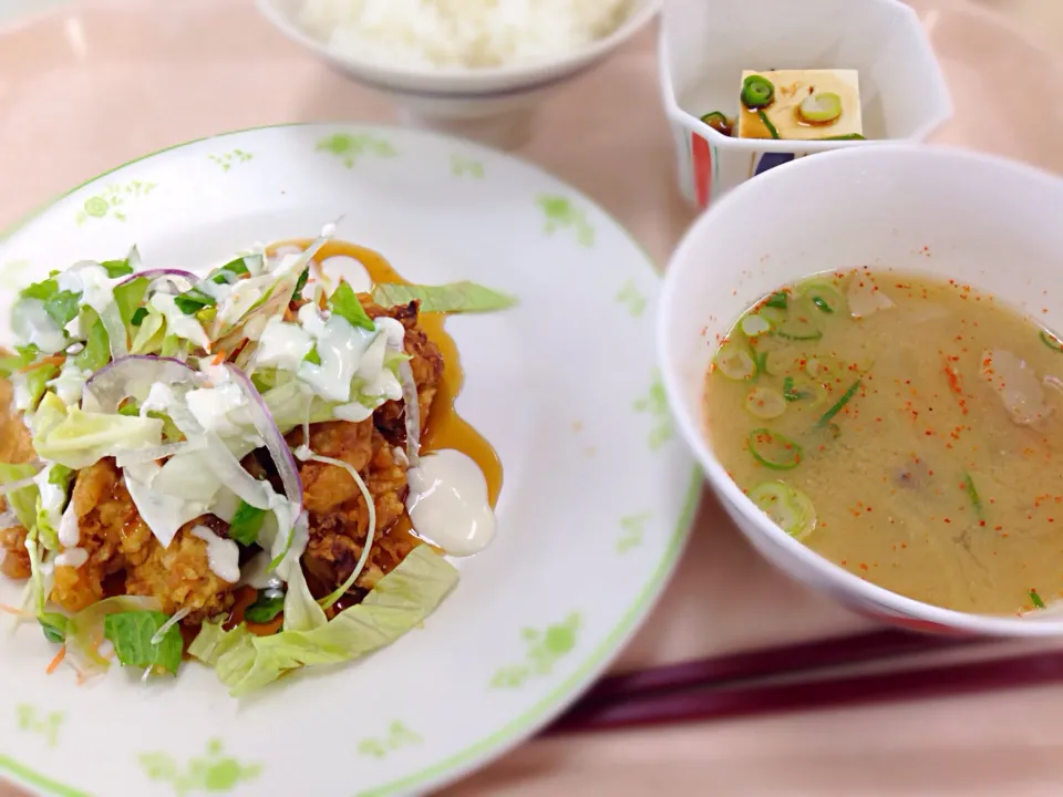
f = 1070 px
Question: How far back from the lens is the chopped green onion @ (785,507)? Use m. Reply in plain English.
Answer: The chopped green onion @ (785,507) appears at a camera distance of 0.296m.

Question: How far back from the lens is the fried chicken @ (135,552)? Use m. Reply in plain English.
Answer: The fried chicken @ (135,552) appears at a camera distance of 0.331m.

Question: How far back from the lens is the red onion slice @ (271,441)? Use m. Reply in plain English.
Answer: The red onion slice @ (271,441) appears at a camera distance of 0.331m.

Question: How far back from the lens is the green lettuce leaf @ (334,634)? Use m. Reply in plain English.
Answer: The green lettuce leaf @ (334,634) appears at a camera distance of 0.315m.

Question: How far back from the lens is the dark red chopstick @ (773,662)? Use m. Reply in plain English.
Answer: The dark red chopstick @ (773,662) appears at a camera distance of 0.301m.

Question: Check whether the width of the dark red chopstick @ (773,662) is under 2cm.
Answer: Yes.

